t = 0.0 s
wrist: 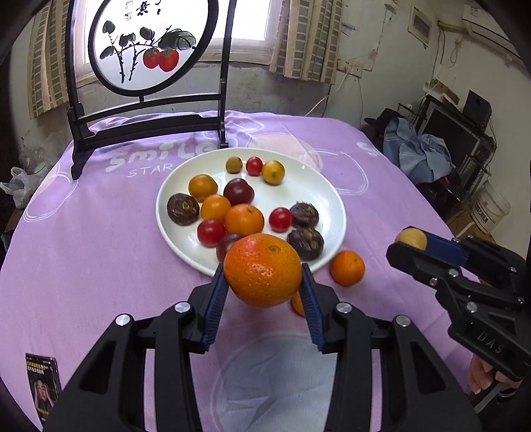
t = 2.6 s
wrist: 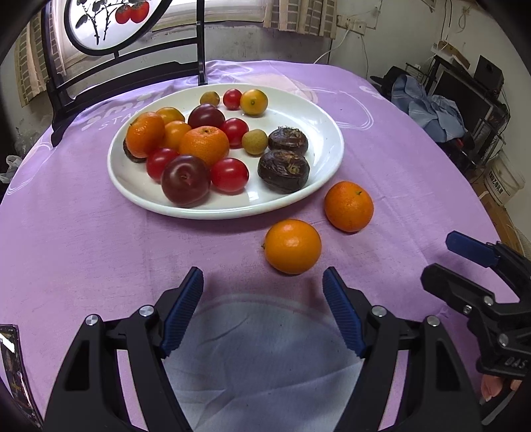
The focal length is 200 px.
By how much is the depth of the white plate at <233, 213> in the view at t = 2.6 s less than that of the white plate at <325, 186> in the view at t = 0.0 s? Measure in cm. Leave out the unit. 18.7
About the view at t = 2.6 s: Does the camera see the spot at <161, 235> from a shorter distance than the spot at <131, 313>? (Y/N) N
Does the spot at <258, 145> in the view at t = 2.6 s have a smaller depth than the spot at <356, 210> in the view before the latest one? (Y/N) Y
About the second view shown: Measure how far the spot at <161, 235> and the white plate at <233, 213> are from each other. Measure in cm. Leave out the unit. 6.9
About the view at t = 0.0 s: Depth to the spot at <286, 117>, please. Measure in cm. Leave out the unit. 53.1
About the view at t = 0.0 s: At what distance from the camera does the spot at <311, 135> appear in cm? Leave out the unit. 46.9
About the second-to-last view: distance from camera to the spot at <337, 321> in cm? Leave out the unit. 7.2
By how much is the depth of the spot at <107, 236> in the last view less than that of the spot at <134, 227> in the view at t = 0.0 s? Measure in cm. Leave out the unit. 9.5
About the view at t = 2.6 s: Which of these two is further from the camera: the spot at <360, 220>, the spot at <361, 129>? spot at <361, 129>
